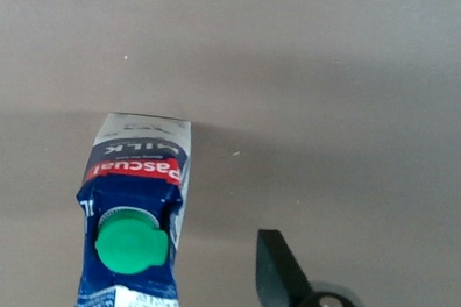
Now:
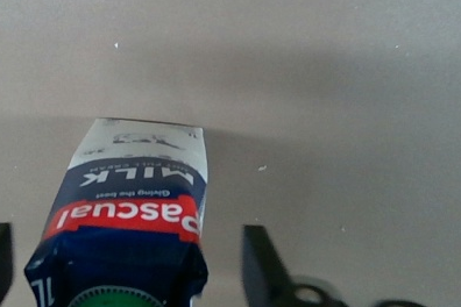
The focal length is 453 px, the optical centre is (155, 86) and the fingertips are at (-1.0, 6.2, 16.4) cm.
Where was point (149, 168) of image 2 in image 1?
[149, 143]
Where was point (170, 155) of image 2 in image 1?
[164, 137]
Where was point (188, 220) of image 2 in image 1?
[172, 172]
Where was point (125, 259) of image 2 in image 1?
[135, 191]
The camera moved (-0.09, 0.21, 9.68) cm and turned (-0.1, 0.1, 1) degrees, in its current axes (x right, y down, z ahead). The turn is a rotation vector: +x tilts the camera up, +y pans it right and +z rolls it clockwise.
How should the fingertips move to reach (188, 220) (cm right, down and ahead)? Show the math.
In image 1: (172, 172)
Lens distortion: small
Without the rotation = (172, 172) rotated by (0.1, -0.1, -1) degrees = (173, 171)
Shift in y = 171 - 220 = -49 px
Pixels from centre = 171 - 86 = 85 px
Depth = (focal length * move down - pixels from centre * move ahead) / shift = (453 * 0.21 - 85 * 9.68) / (-49) = (95.13 - 822.8) / (-49) = -727.67 / (-49) = 14.9 cm
Right of the camera = (x - centre x) * depth / focal length = (188 - 155) * 14.9 / 453 = 1.1 cm
Down from the camera = (y - centre y) * depth / focal length = (220 - 86) * 14.9 / 453 = 4.4 cm
Offset = (right, down, depth) - fingertips = (1.1, 4.4, 14.9) - (-1.0, 6.2, 16.4) = (2.1, -1.8, -1.5) cm
Would closing now pinch that exact spot? no
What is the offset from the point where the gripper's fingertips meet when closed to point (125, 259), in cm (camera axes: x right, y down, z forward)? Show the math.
In image 1: (135, 191)
Lens distortion: small
Without the rotation = (135, 191) rotated by (0.1, -0.1, -1) degrees = (136, 191)
Shift in y = 191 - 259 = -68 px
Pixels from centre = 191 - 86 = 105 px
Depth = (focal length * move down - pixels from centre * move ahead) / shift = (453 * 0.21 - 105 * 9.68) / (-68) = (95.13 - 1016.4) / (-68) = -921.27 / (-68) = 13.5 cm
Right of the camera = (x - centre x) * depth / focal length = (125 - 155) * 13.5 / 453 = -0.9 cm
Down from the camera = (y - centre y) * depth / focal length = (259 - 86) * 13.5 / 453 = 5.2 cm
Offset = (right, down, depth) - fingertips = (-0.9, 5.2, 13.5) - (-1.0, 6.2, 16.4) = (0.1, -1.0, -2.9) cm
Would closing now pinch that exact spot? maybe
